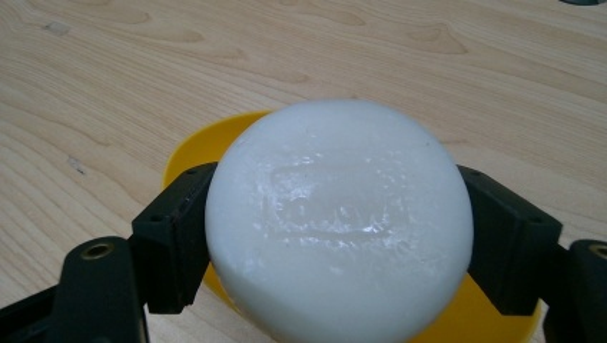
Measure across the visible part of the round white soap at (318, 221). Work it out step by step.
Real size ≈ 6.2 cm
Opposite edges: (206, 221), (471, 221)
Size in pixels = 471 − 206 = 265 px
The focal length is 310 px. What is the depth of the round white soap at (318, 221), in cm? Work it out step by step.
Distance from the camera = focal length × real size ÷ size in pixels = 310 × 6.2 ÷ 265 = 7.3 cm
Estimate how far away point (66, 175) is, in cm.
18.2
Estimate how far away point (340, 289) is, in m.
0.062
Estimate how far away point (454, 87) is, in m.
0.184
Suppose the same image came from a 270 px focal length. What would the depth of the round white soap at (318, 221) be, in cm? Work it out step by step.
Distance from the camera = focal length × real size ÷ size in pixels = 270 × 6.2 ÷ 265 = 6.3 cm
